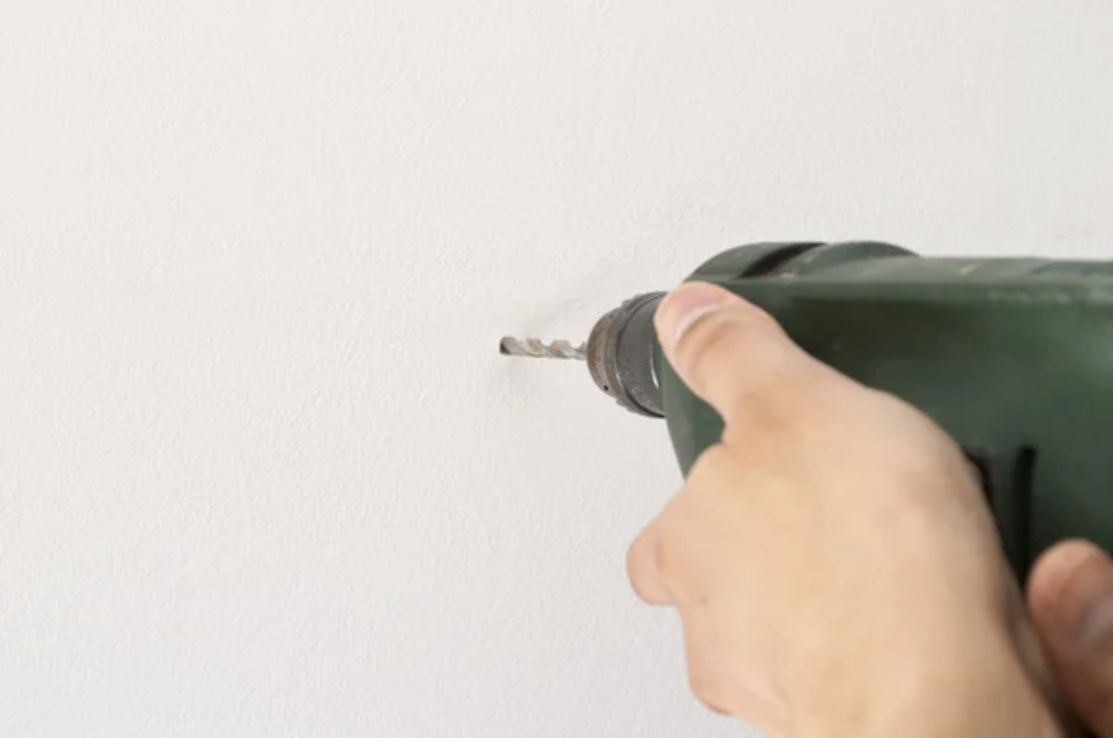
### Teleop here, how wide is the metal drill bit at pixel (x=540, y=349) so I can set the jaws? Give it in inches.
0.3

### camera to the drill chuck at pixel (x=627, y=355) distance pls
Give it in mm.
556

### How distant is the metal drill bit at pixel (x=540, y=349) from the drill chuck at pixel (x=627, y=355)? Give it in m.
0.173

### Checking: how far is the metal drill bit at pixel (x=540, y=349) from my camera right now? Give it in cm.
72.6

